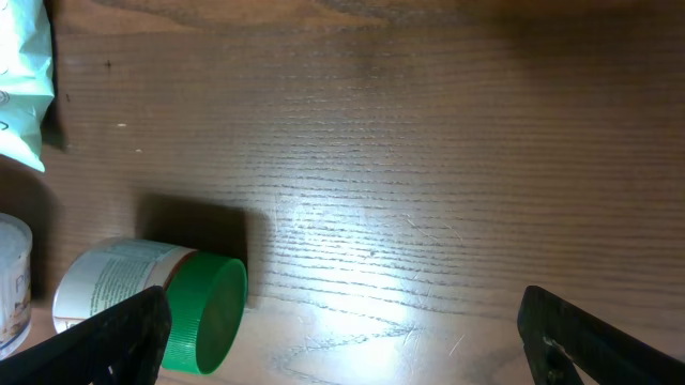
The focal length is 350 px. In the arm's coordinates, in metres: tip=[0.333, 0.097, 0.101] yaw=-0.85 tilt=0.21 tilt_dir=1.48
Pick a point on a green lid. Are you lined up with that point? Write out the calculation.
Green lid: at (208, 287)
Where the gripper would land: (368, 198)
Gap right in the picture: about -0.080 m
Gap up in the picture: about -0.040 m
Picture right, in the arm's axes = (cos(yaw), sin(yaw)) = (cos(-0.85), sin(-0.85)) = (0.660, -0.751)
Picture up, in the arm's axes = (-sin(yaw), cos(yaw)) = (0.751, 0.660)
Move = gap right * picture right + gap up * picture up = -0.080 * (0.660, -0.751) + (-0.040) * (0.751, 0.660) = (-0.083, 0.034) m
Goal = tip + move = (0.333, 0.097) + (-0.083, 0.034) = (0.250, 0.131) m
Distance to move = sqrt((-0.083)^2 + 0.034^2) = 0.090 m
Lined up (within 0.02 m)? 0.090 >= 0.02, so no
